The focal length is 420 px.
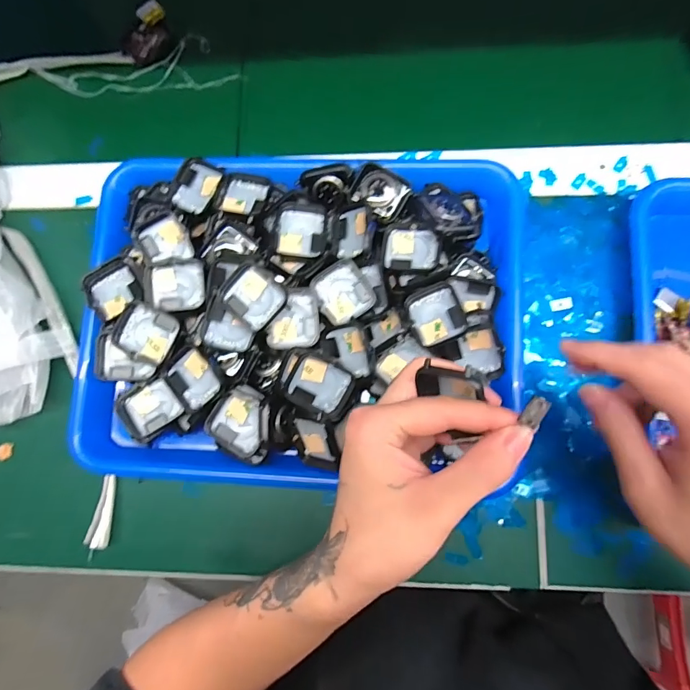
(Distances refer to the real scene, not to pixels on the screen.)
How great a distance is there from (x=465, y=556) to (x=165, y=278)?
0.985 ft

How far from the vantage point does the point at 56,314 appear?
348 millimetres

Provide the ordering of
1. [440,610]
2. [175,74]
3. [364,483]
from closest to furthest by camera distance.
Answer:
[364,483] < [440,610] < [175,74]

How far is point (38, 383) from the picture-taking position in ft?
1.089

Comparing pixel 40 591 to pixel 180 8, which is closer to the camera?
pixel 180 8

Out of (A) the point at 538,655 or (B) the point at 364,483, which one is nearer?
(B) the point at 364,483

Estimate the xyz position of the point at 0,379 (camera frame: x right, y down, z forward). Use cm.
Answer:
(-25.2, 2.5, 31.0)

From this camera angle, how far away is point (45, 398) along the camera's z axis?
1.112ft

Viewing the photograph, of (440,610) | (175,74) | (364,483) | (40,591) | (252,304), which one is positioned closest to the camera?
(364,483)

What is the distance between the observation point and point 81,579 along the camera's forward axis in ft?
3.706

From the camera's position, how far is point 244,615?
0.240m

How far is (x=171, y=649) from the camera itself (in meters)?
0.273

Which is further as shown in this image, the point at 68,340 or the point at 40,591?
the point at 40,591

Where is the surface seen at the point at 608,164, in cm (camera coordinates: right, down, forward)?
(21.2, -14.5, 34.1)

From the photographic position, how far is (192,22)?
17.01 inches

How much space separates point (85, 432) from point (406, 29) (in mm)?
526

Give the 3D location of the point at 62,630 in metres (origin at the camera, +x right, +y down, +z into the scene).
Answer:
(-0.728, 0.736, 1.096)

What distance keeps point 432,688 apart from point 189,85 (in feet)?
1.670

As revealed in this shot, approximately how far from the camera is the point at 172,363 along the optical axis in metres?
0.302

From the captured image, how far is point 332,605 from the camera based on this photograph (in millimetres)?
209

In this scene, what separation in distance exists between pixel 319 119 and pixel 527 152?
0.197 meters

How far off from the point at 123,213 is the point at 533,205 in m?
0.335

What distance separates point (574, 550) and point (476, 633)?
9.7 centimetres
